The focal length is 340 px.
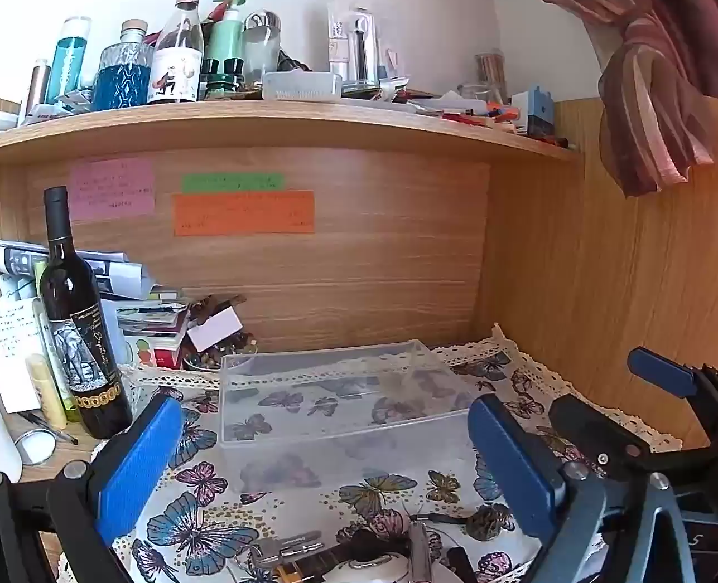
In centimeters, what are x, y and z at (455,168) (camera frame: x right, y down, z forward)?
(16.7, -20.9, 54.3)

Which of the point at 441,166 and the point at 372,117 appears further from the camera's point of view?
the point at 441,166

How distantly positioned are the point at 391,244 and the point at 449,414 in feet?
1.029

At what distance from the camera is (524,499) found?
0.067 metres

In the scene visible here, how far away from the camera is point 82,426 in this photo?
303mm

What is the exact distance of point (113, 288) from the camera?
0.329 metres

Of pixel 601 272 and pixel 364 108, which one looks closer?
pixel 364 108

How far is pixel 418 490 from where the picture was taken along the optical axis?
0.289 m

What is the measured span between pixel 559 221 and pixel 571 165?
0.273 ft

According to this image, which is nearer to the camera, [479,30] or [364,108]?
[364,108]

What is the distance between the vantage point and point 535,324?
48.3 cm

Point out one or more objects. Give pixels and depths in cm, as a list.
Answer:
- wine bottle [77, 324]: 25.6 cm
- butterfly cloth [370, 497]: 27.7 cm

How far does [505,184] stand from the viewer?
528 millimetres

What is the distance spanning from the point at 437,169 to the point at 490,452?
518 millimetres

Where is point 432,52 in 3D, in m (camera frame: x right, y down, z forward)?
(0.137, -0.410, 0.478)

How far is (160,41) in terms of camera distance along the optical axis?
0.226 meters

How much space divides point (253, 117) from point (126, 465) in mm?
263

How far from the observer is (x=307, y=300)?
1.747 feet
